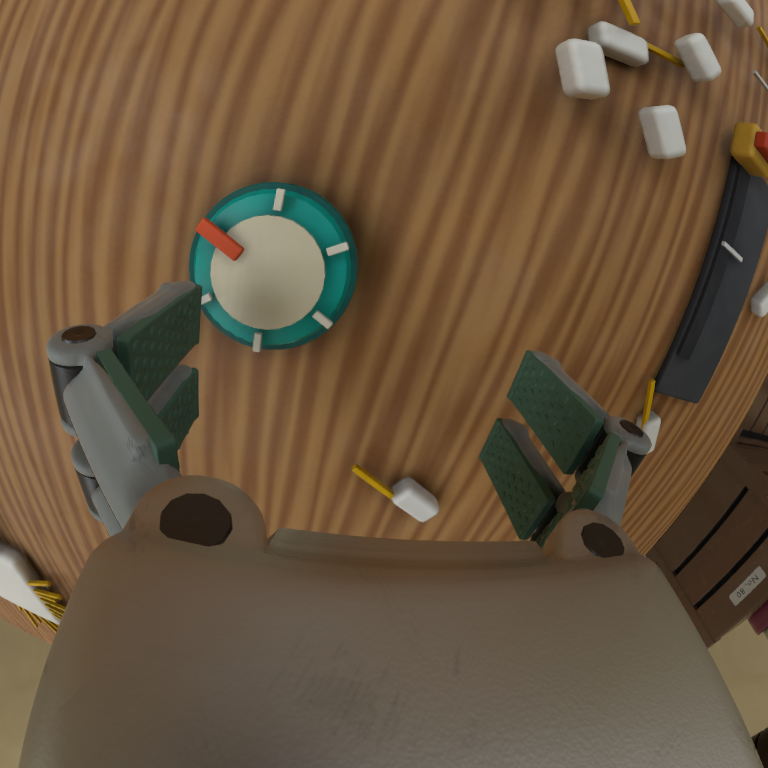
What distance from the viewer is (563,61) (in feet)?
0.325

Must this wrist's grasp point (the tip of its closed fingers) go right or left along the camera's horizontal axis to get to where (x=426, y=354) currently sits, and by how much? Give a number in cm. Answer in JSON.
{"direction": "right", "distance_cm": 3.0}

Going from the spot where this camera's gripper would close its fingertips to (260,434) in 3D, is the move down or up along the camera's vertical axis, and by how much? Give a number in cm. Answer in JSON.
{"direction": "down", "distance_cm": 2.8}

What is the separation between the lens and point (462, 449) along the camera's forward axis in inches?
8.50

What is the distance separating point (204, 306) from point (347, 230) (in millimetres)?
66

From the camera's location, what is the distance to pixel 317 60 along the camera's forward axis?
0.112 meters

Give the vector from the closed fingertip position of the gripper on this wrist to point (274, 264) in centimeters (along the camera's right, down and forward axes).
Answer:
(-3.1, -4.2, -0.3)

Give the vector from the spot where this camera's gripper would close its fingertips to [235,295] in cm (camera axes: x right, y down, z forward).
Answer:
(-4.7, -3.3, 0.2)

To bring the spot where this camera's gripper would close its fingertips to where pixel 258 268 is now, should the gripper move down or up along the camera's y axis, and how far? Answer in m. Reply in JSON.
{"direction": "up", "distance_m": 0.041}

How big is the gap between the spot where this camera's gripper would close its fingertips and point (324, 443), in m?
0.085

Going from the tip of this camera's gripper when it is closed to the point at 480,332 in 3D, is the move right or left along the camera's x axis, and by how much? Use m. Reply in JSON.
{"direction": "right", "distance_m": 0.057}

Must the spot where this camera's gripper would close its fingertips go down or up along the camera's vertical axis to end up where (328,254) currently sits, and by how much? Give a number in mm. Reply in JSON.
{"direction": "up", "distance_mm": 46}

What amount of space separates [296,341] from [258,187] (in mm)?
64

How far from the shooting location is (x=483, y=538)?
0.264 meters

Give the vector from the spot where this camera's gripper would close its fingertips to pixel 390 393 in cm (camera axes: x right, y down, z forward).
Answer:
(1.2, 0.5, 6.3)

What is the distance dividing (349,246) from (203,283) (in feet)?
0.194

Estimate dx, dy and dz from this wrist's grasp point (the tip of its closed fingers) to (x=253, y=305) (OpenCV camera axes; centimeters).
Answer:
(-4.0, -2.9, 0.4)

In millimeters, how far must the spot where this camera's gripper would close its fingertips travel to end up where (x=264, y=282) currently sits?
51

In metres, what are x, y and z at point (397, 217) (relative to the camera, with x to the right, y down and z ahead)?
(0.006, -0.071, 0.150)

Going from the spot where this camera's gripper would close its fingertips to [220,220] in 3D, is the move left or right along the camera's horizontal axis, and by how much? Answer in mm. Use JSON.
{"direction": "left", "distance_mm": 52}
